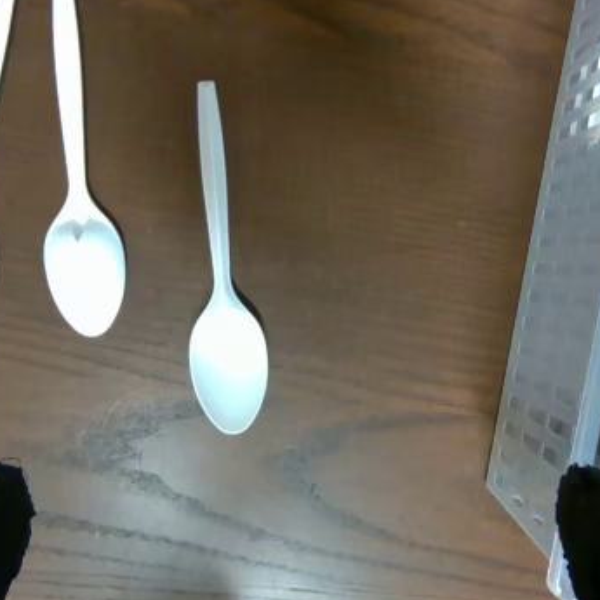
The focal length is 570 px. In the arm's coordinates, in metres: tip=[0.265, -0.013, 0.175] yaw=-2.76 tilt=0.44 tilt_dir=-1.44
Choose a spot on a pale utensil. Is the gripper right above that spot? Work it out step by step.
Pale utensil: pixel (226, 336)
Where the gripper would land: (242, 352)
Offset right in the picture ≈ -0.008 m
Offset up in the picture ≈ 0.007 m
Picture right, in the arm's axes = (cos(yaw), sin(yaw)) = (cos(-2.76), sin(-2.76)) = (-0.928, -0.372)
Picture up, in the arm's axes = (-sin(yaw), cos(yaw)) = (0.372, -0.928)
Move = offset right · picture right + offset up · picture up = -0.008 · (-0.928, -0.372) + 0.007 · (0.372, -0.928) = (0.010, -0.004) m
Target = tip + move = (0.265, -0.013) + (0.010, -0.004) = (0.275, -0.017) m
Distance to move = √(0.010² + (-0.004)²) = 0.011 m
Lined up (within 0.02 m)? 0.011 < 0.02, so yes
